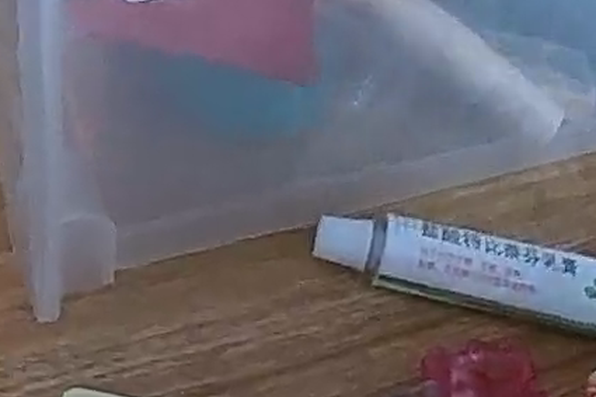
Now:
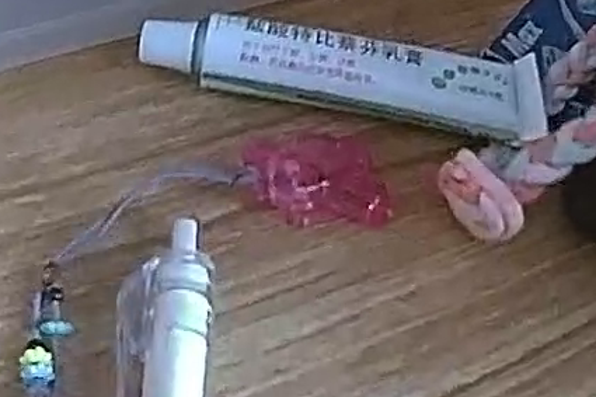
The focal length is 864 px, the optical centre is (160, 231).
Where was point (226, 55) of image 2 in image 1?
[405, 261]
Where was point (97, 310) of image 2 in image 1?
out of view
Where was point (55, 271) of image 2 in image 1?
out of view
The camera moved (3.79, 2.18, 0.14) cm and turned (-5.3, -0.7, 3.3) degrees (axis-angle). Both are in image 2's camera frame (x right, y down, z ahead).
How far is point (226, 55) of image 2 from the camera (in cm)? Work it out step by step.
Same point in image 1: (405, 261)
Lens distortion: too large to triangulate
Depth by eye ≈ 16.8 cm
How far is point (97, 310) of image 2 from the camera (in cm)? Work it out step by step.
Same point in image 1: out of view, so can't triangulate
Depth by eye ≈ 14.7 cm
